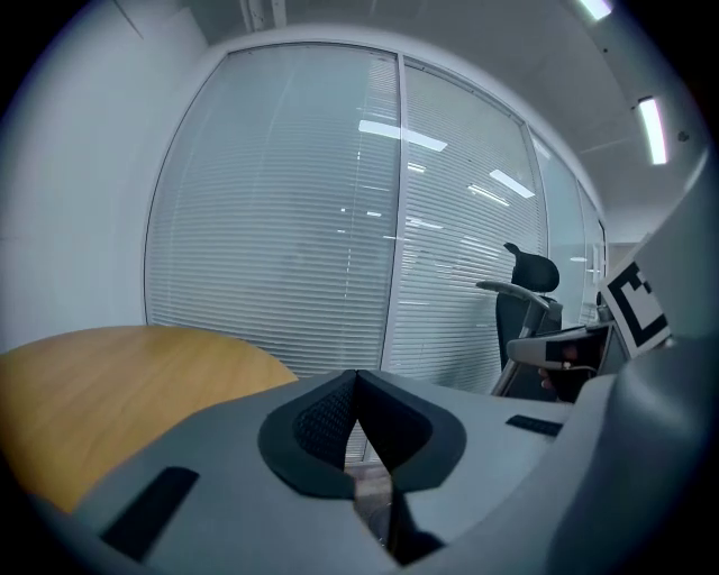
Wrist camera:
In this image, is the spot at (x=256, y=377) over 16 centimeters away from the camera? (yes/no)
Yes.
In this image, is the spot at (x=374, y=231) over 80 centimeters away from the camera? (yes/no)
No.
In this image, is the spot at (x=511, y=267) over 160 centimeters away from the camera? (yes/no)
No.
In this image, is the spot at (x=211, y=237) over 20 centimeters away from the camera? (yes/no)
Yes.
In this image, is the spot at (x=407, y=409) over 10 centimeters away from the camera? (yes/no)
No.
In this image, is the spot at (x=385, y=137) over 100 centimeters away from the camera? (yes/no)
No.
